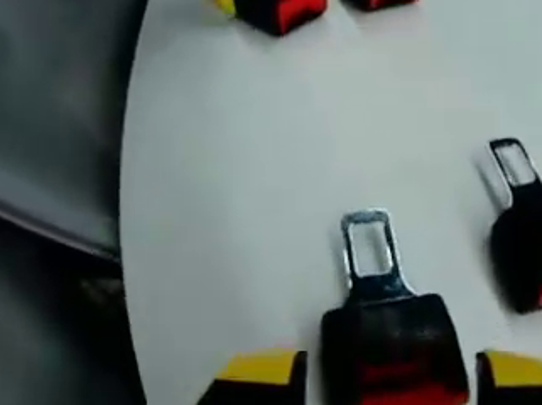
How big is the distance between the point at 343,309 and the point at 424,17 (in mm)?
228

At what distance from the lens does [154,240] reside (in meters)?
0.178

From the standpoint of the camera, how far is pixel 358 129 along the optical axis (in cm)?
18.5

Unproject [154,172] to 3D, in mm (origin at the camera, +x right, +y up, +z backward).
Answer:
(-69, 16, -200)

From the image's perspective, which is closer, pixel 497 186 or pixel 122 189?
pixel 497 186

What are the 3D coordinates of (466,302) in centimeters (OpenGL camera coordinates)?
(8.0, -4.4, -13.0)

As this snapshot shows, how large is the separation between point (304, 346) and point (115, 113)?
219 millimetres

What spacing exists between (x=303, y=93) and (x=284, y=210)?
78mm

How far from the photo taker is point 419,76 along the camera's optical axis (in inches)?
7.76

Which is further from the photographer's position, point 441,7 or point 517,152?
point 441,7

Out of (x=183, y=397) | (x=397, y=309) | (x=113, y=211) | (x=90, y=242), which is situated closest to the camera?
(x=397, y=309)

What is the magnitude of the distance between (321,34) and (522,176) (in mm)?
167

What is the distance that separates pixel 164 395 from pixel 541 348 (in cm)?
16.7

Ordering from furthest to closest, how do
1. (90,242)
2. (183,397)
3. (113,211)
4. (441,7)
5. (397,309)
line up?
1. (441,7)
2. (113,211)
3. (90,242)
4. (183,397)
5. (397,309)

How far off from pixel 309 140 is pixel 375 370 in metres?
0.123

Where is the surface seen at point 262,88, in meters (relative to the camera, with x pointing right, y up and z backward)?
(-0.008, 0.070, -0.216)

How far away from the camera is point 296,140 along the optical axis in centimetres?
18.9

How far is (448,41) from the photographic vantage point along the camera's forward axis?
0.211 m

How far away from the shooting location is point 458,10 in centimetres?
23.0

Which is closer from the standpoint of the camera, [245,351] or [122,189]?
[245,351]

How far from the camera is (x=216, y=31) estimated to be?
10.35 inches

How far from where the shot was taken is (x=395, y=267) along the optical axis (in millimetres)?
137

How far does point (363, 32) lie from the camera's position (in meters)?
0.228
